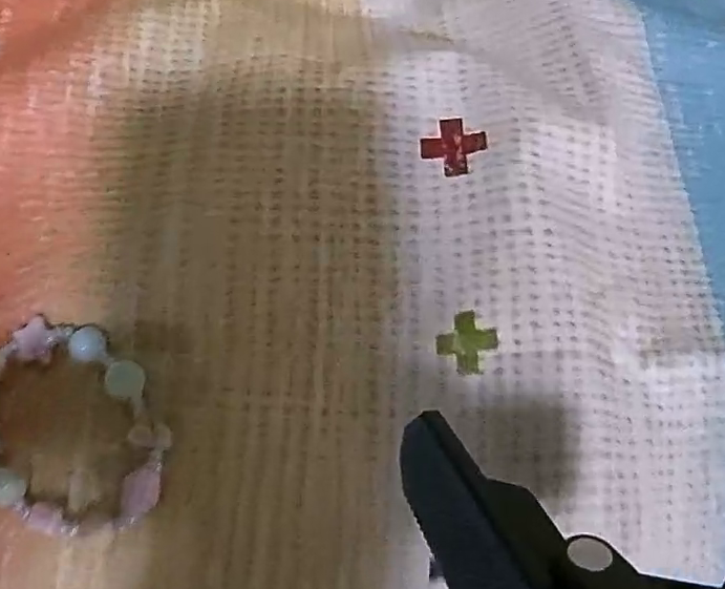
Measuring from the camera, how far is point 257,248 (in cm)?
17.7

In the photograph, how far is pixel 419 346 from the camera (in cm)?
16.9

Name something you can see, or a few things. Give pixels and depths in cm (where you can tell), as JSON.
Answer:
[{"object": "pastel bracelet", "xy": [69, 432]}, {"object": "striped cloth", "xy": [562, 206], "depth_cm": 18.3}]

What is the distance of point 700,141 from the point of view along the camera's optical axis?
7.77 inches

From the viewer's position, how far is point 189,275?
0.174m

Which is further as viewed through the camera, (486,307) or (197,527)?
(486,307)

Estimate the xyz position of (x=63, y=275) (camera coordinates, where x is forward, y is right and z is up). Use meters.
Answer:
(0.172, -0.086, 0.005)

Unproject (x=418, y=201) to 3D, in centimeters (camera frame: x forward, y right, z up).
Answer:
(18.4, 1.6, 2.6)

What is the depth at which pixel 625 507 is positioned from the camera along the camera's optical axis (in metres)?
0.154

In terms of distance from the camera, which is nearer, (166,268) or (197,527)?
(197,527)

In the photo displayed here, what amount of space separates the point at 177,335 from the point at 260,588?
0.071m

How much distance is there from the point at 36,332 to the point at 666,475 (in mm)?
180

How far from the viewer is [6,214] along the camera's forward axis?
0.583 ft

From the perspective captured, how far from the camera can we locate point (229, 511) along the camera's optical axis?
152 mm

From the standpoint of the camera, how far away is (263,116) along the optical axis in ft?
0.630

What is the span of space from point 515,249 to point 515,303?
16 mm

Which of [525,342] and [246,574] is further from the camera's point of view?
[525,342]

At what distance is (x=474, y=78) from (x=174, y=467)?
14.7 centimetres
